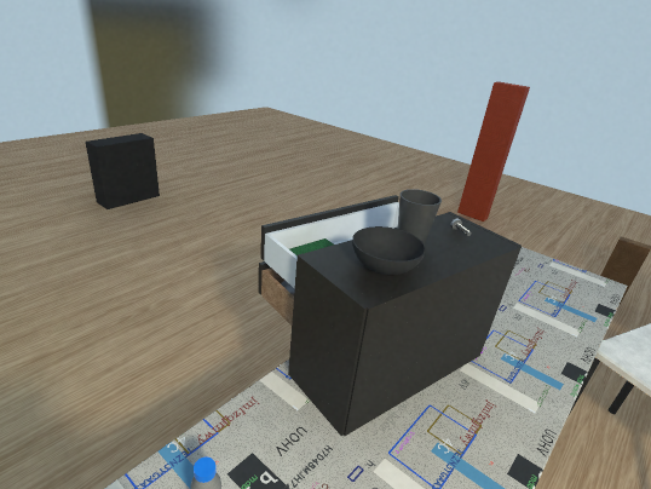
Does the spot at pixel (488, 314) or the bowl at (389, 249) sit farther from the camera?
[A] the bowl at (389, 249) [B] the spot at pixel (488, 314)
B
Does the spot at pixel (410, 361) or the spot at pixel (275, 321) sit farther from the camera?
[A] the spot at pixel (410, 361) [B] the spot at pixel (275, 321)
B
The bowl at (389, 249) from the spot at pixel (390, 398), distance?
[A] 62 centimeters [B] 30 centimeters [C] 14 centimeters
B
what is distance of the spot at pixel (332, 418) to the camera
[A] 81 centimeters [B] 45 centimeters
A
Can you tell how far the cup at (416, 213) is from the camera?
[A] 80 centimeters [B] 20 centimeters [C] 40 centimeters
A
